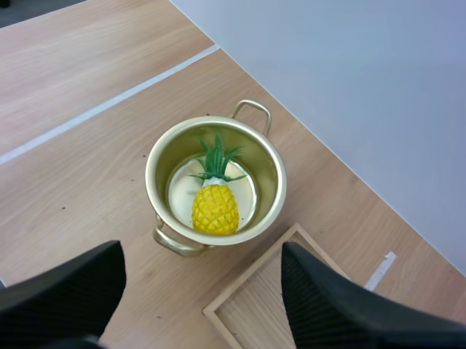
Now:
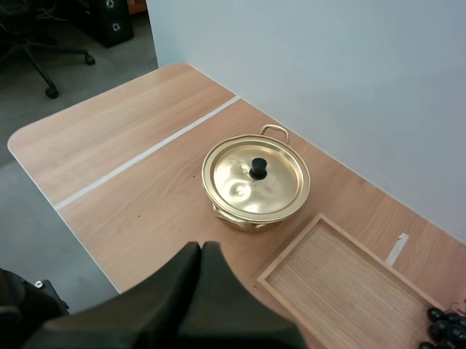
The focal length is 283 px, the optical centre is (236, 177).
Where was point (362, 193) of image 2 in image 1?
[353, 195]
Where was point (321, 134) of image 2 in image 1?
[316, 117]
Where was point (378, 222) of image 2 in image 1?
[365, 235]
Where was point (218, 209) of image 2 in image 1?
[160, 219]
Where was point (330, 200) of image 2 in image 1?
[313, 202]
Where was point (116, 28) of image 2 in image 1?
out of view
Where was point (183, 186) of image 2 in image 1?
[127, 170]
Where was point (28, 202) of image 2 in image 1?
hidden
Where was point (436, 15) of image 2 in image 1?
out of view
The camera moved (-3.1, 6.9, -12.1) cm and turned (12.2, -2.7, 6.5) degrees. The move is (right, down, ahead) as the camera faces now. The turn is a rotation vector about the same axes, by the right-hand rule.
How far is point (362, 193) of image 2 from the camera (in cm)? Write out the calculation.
Same point in image 1: (353, 195)
Lens distortion: small
Corrected for the turn = (353, 195) rotated by (-12.2, 2.7, -6.5) degrees = (378, 243)
Disparity in y = 243 - 193 = 50 px
Pixels from centre = 243 - 177 = 66 px
Depth = (focal length * move down - pixels from centre * move ahead) / disparity = (283 * 6.9 - 66 * (-12.1)) / 50 = (1952.7 - (-798.6)) / 50 = 2751.3 / 50 = 55.0 cm
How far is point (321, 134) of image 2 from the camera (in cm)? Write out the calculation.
Same point in image 1: (316, 117)
Lens distortion: small
Corrected for the turn = (316, 117) rotated by (-12.2, 2.7, -6.5) degrees = (325, 168)
Disparity in y = 168 - 134 = 34 px
Pixels from centre = 168 - 177 = -9 px
Depth = (focal length * move down - pixels from centre * move ahead) / disparity = (283 * 6.9 - (-9) * (-12.1)) / 34 = (1952.7 - 108.9) / 34 = 1843.8 / 34 = 54.2 cm
